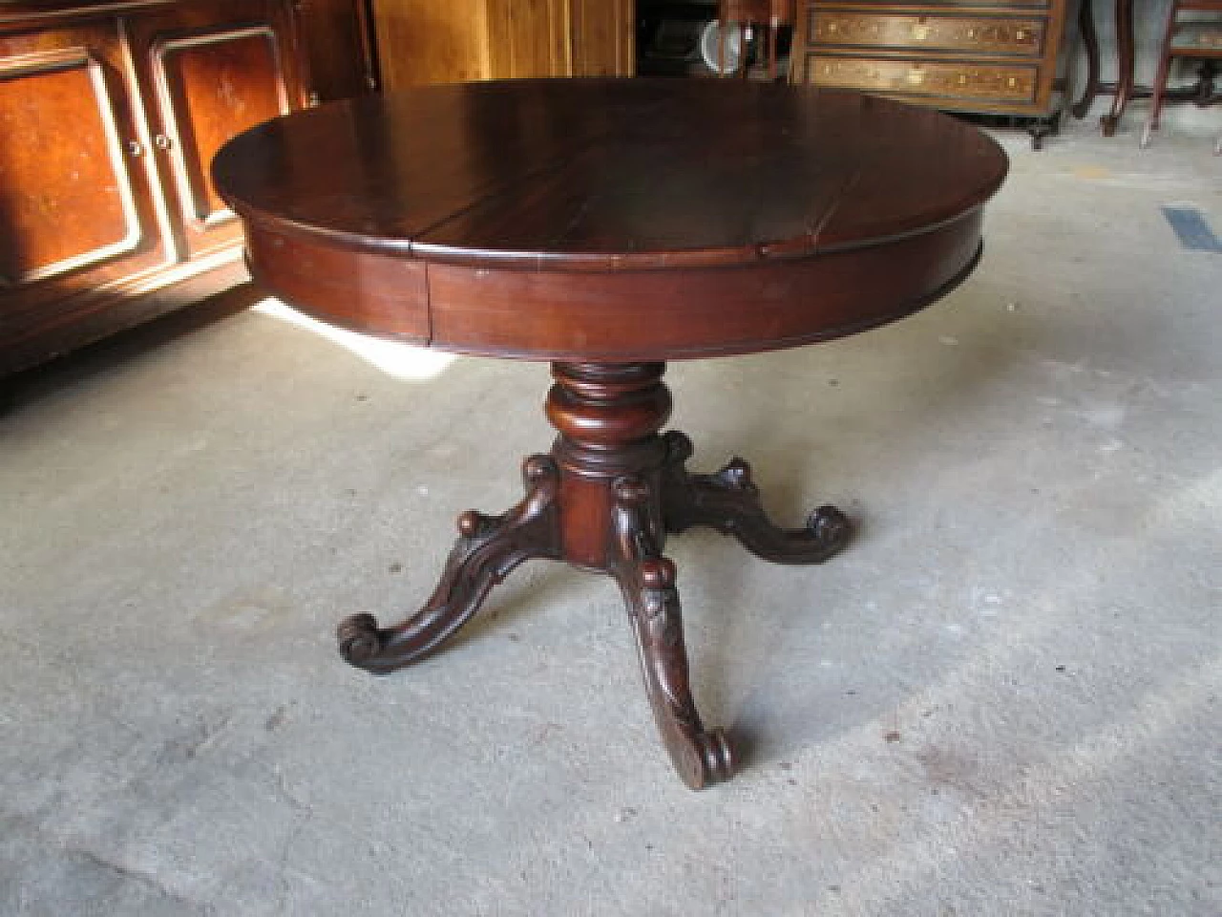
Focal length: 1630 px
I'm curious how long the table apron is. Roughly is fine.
around 0.9 m
